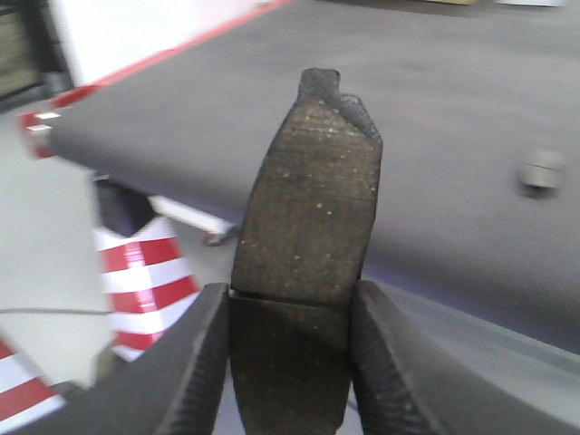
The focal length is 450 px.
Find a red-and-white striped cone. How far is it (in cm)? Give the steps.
Pixel: (149, 285)
Edges: (103, 271), (184, 258)
Apparent size = √((184 - 103)² + (271 - 258)²) = 82 px
True size ≈ 16.8 cm
Distance = focal length · true size / apparent size = 450 · 16.8 / 82 = 92.2 cm
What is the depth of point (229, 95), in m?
0.807
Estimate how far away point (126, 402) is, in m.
0.068
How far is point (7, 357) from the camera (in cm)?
76.5
